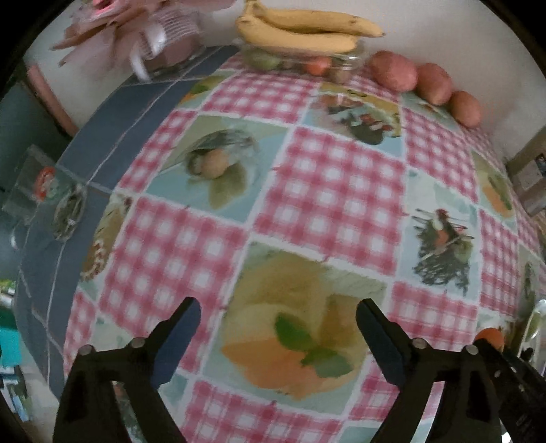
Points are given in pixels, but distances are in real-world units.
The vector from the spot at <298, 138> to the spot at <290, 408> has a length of 24 cm.
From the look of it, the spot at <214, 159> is 17 cm from the camera.
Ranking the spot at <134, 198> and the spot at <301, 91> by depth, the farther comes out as the spot at <301, 91>.
